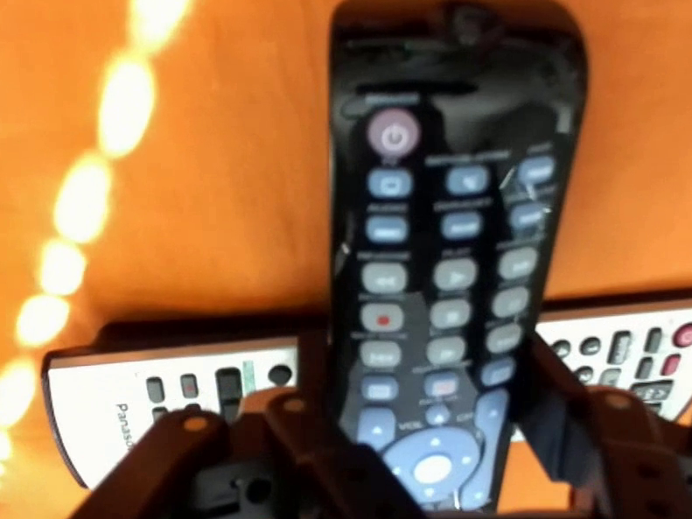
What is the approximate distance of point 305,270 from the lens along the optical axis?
6.60 inches

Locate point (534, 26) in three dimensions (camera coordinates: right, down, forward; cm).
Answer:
(3.2, -4.0, 11.5)

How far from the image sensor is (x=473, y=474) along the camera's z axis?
0.16 metres

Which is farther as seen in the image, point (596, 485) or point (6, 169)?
point (6, 169)

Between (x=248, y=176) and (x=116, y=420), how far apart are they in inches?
3.01

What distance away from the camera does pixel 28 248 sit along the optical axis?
16.2 cm

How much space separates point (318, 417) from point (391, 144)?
0.170ft

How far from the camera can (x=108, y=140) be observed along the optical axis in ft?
0.48

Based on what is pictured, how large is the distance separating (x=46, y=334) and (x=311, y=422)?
9.9 cm

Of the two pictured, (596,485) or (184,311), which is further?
(184,311)

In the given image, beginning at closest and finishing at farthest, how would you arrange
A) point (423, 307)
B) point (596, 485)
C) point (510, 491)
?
point (596, 485)
point (423, 307)
point (510, 491)

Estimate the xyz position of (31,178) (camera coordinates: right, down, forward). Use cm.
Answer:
(-7.6, -1.9, 15.1)

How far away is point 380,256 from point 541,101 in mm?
40

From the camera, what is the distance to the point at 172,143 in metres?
0.15

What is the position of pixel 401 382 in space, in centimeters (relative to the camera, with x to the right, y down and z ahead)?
(1.2, 2.7, 14.1)

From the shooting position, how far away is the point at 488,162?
0.390 ft

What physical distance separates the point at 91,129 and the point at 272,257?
5.3 centimetres

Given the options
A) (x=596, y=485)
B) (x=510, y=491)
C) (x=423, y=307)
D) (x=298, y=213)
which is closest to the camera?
(x=596, y=485)

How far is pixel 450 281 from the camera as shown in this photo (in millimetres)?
130

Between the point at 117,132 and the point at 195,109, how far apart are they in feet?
0.06

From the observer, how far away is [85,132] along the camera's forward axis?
145 millimetres

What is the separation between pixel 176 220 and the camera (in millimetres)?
158

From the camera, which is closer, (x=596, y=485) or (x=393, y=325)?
(x=596, y=485)
